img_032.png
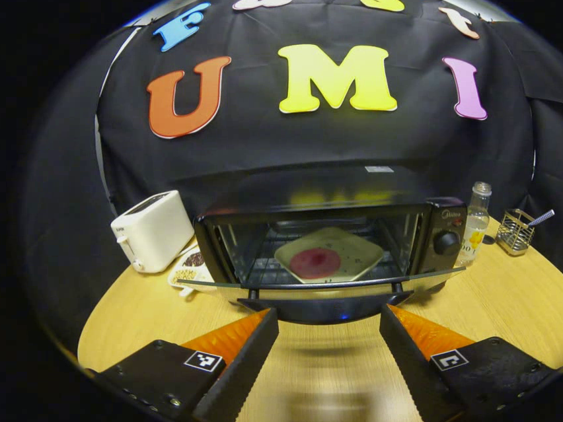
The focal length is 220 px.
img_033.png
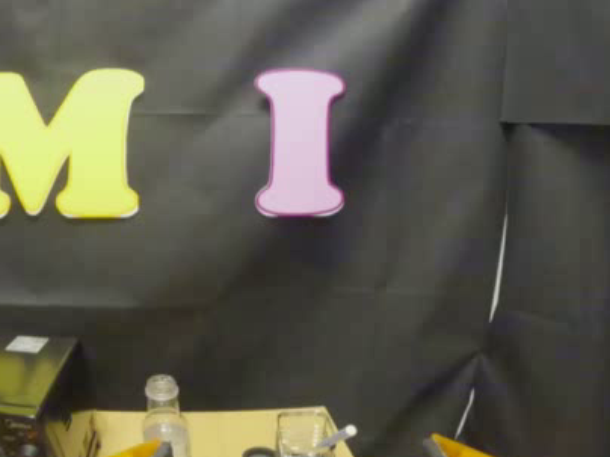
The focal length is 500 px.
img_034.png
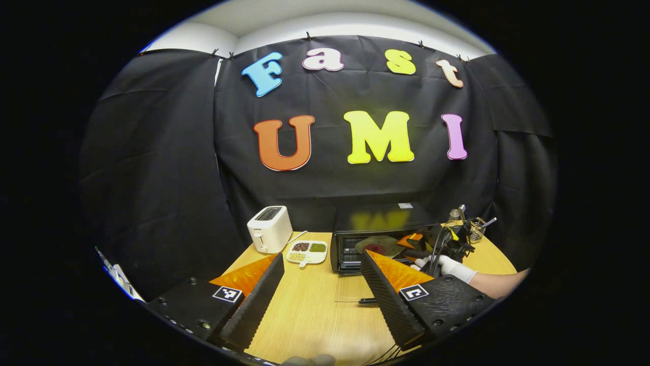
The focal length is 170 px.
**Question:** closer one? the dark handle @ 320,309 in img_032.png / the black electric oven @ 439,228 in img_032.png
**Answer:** Looks like the dark handle.

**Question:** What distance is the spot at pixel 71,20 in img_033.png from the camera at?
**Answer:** Close to 726 mm.

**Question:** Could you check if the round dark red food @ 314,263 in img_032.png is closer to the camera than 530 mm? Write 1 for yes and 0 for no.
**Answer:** 1

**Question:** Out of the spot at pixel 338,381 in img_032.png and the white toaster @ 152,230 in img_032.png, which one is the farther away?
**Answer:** That would be the white toaster @ 152,230 in img_032.png.

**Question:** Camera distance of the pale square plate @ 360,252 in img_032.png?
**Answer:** Somewhere near 307 mm.

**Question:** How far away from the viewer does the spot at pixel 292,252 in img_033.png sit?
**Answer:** Approximately 844 mm.

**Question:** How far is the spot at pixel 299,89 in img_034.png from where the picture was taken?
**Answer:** Somewhere near 656 mm.

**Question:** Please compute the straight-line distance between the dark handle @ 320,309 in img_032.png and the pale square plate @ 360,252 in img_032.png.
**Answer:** Around 194 mm, point to point.

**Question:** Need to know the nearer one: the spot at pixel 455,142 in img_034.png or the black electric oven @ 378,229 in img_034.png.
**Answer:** The black electric oven @ 378,229 in img_034.png is closest.

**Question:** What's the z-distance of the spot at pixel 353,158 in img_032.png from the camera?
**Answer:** It's about 514 mm away.

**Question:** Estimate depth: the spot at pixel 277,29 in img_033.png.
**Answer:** Maybe 809 mm.

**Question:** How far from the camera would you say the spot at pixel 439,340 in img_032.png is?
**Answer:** About 65 mm.

